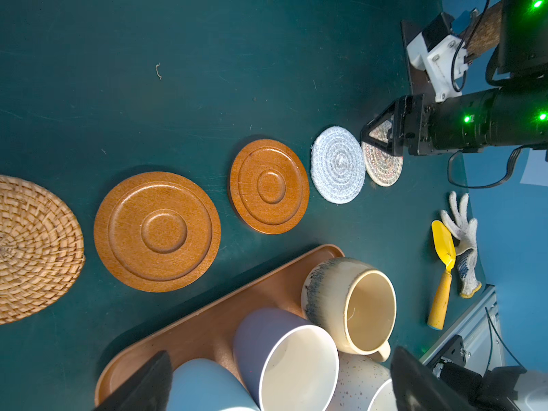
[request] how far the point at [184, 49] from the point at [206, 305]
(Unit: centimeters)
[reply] 25.1 centimeters
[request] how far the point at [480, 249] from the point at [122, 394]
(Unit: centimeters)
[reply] 76.8 centimeters
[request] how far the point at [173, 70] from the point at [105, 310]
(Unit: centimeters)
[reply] 22.6 centimeters
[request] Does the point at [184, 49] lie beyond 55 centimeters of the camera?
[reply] no
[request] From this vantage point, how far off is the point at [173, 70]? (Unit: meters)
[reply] 0.243 meters
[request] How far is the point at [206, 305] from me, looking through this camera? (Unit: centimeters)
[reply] 23.8 centimeters
